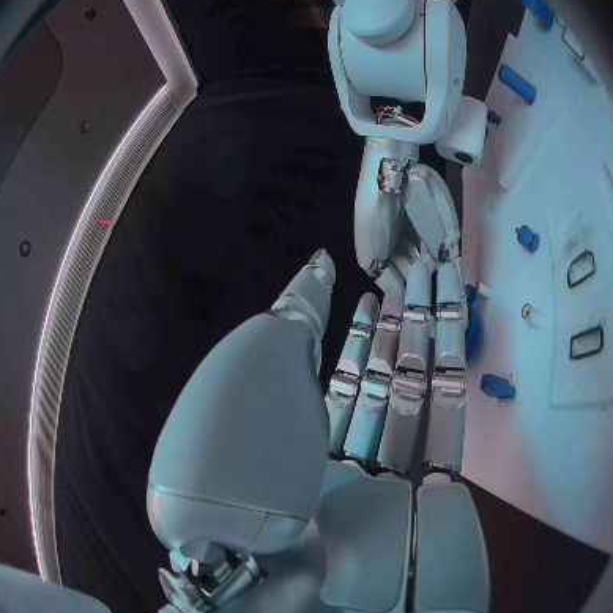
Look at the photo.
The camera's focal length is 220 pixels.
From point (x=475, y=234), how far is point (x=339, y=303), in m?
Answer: approx 0.416 m
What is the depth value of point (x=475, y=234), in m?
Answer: Around 0.227 m.
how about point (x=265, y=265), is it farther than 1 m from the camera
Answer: no
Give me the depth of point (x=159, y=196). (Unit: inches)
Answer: About 35.0 in from the camera.
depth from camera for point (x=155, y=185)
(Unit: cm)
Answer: It's about 92.6 cm away.
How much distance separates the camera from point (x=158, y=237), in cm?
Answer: I'd say 81.1 cm.
